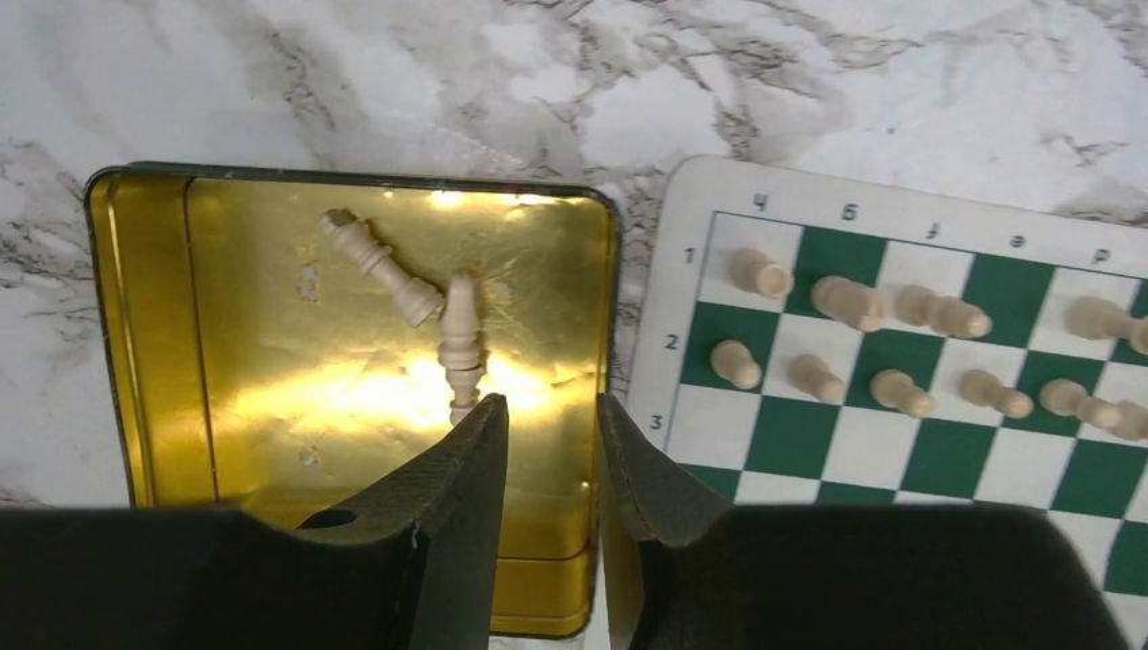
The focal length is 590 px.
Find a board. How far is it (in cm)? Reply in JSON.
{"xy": [779, 447], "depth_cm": 26.3}
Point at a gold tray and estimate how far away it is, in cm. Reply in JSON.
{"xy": [280, 385], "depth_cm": 25.2}
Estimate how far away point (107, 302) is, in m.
0.190
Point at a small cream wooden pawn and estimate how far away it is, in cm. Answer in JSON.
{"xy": [982, 392], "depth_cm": 25.1}
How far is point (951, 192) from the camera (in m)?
0.238
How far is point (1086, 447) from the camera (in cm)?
26.5
